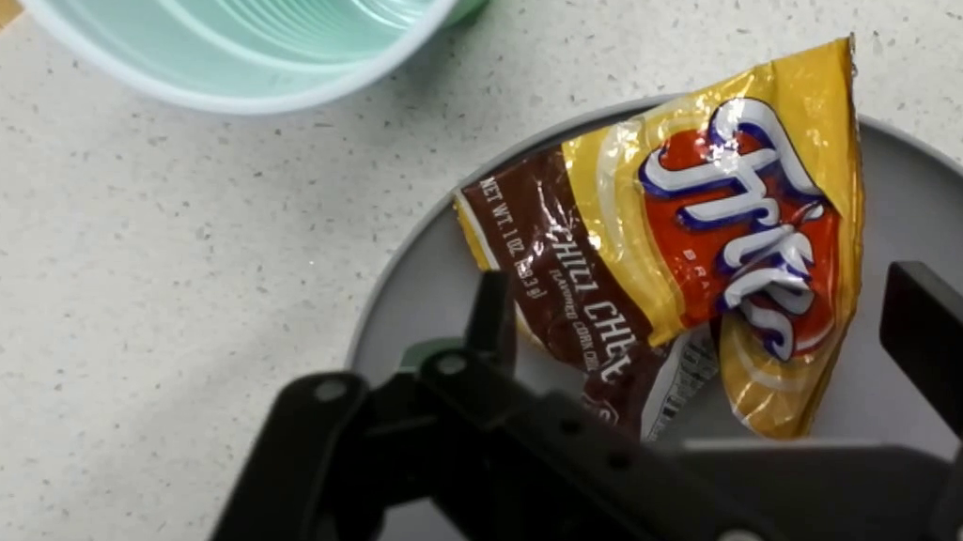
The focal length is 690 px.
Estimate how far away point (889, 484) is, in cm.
8.6
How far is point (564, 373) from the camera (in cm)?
25.0
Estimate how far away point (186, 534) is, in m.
0.282
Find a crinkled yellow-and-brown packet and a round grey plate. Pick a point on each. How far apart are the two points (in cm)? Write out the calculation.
Crinkled yellow-and-brown packet: pixel (675, 222), depth ~ 21.1 cm
Round grey plate: pixel (942, 224), depth ~ 22.8 cm
Difference in the image plane ~ 9.1 cm
Depth difference = 22.8 - 21.1 = 1.7 cm
Straight-line distance = sqrt(difference in the image plane**2 + depth difference**2) = sqrt(9.1**2 + 1.7**2) = 9.3 cm
